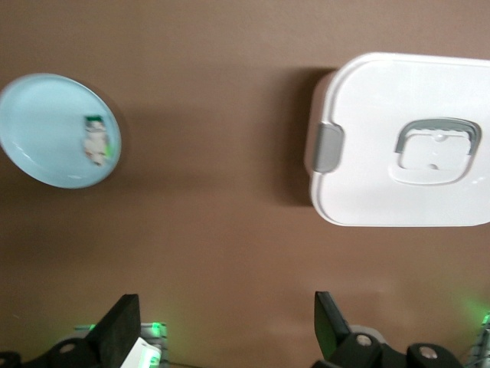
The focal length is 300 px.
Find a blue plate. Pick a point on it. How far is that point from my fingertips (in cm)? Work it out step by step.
Where the fingertips would meet: at (229, 299), depth ≈ 16.4 cm
Blue plate: at (60, 134), depth ≈ 49.0 cm
Ahead = object depth - fingertip depth = 49.0 - 16.4 = 32.6 cm
Right of the fingertips ≈ -30.2 cm
Down from the fingertips ≈ -15.0 cm
Distance = sqrt(ahead^2 + right^2 + down^2) = sqrt(32.6^2 + (-30.2)^2 + (-15.0)^2) = 46.9 cm
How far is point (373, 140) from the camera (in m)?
0.394
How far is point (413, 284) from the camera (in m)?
0.707
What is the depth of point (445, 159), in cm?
41.4
